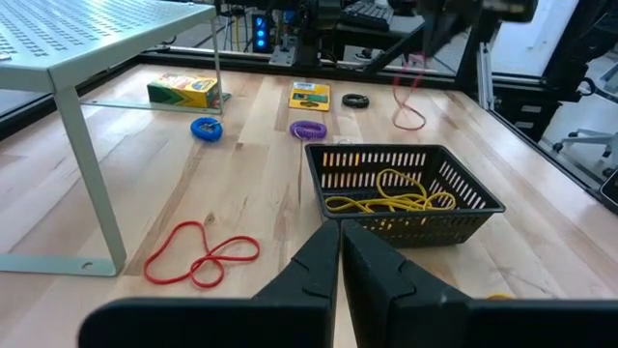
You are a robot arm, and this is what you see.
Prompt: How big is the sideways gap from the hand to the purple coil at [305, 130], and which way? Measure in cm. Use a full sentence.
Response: The horizontal offset in the image from the tool tip to the purple coil at [305, 130] is 2.1 centimeters to the left.

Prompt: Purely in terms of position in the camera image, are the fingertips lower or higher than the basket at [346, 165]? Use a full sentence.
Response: The fingertips are lower in the camera image.

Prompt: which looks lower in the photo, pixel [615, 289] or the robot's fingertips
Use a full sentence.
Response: In the photo, pixel [615, 289] appears lower than the robot's fingertips.

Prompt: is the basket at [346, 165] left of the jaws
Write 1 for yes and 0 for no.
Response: 0

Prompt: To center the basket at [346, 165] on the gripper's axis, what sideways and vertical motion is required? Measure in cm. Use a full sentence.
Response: To line the gripper up with the basket at [346, 165] in its own frame, it should move 2.6 centimeters to the right and 4.8 centimeters down.

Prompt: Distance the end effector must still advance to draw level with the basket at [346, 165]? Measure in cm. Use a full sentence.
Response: In the gripper's forward direction, the gap from the tips to the basket at [346, 165] measures 22.3 centimeters.

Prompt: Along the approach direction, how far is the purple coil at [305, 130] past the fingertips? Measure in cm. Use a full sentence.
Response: Moving straight along its axis, the tool tip reaches the level of the purple coil at [305, 130] after 36.4 centimeters.

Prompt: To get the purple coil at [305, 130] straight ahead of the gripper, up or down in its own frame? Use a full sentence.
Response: In the gripper's frame, pointing straight at the purple coil at [305, 130] requires the gripper to move down.

